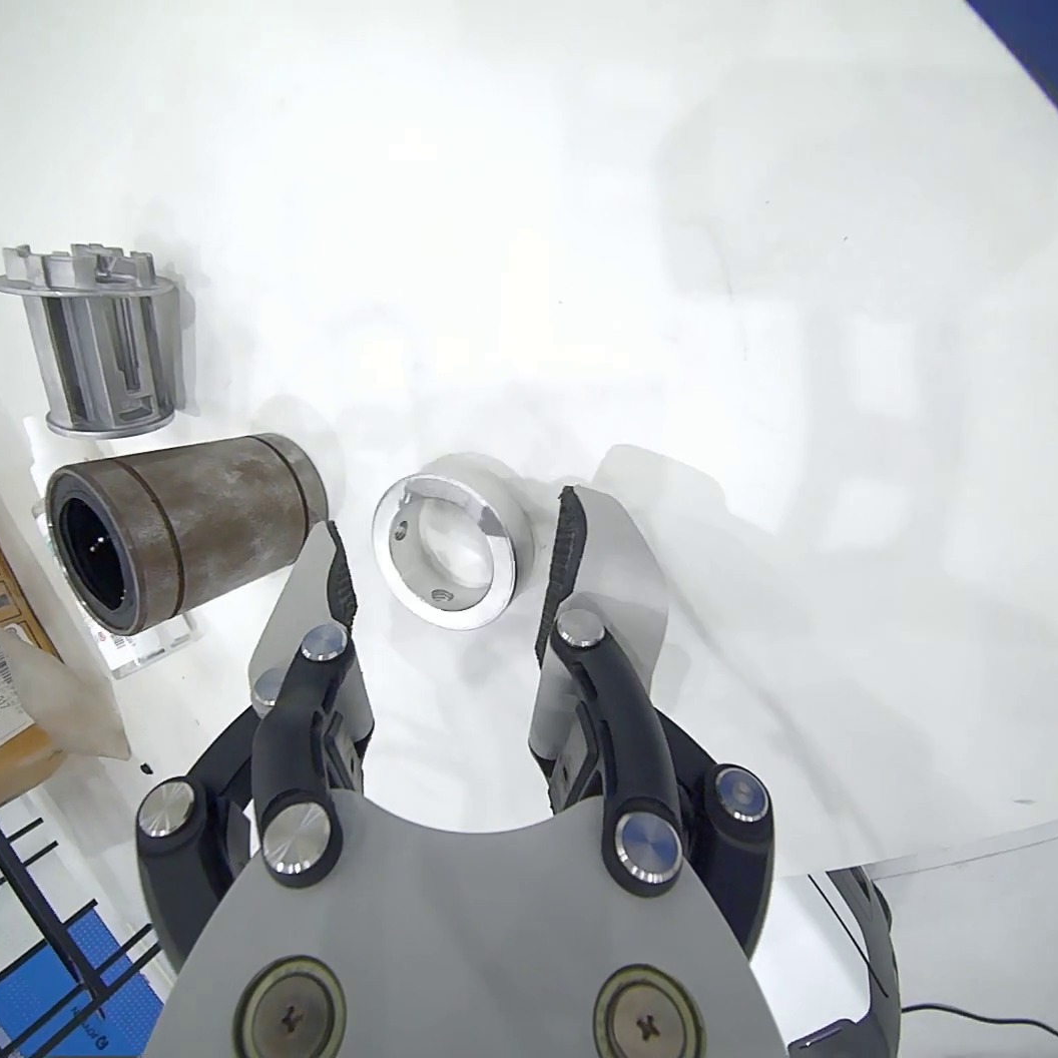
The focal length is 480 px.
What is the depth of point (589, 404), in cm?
12.4
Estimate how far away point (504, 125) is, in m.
0.11
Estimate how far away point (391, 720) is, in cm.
19.7
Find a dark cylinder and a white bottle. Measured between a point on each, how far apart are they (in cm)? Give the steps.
Dark cylinder: at (153, 534), depth: about 12.7 cm
White bottle: at (127, 655), depth: about 22.4 cm
Gap across the image: about 10.3 cm
Depth gap = 22.4 - 12.7 = 9.7 cm
Straight-line distance = sqrt(gap across the image^2 + depth gap^2) = sqrt(10.3^2 + 9.7^2) = 14.1 cm
